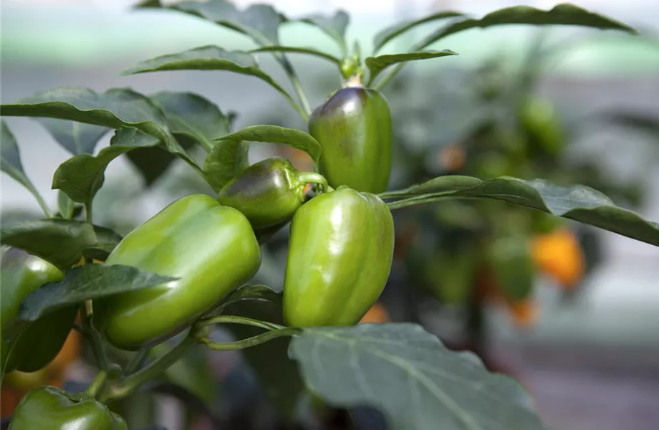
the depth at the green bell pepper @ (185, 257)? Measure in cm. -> It's 41.4 cm away.
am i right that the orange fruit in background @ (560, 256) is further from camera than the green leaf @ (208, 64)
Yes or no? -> Yes.
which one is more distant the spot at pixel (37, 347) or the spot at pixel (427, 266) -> The spot at pixel (427, 266) sits farther back.
